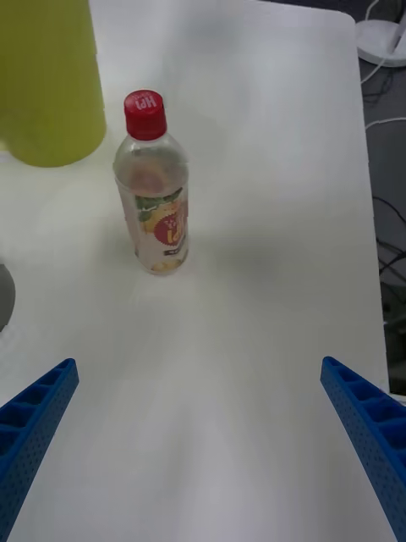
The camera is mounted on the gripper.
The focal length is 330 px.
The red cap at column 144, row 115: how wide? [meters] approximately 0.029 m
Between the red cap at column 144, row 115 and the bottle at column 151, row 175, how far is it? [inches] approximately 1.9 in
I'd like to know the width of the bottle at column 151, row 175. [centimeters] approximately 6.3 cm
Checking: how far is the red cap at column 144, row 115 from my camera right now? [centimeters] approximately 24.0 cm
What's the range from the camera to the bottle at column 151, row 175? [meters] approximately 0.275 m
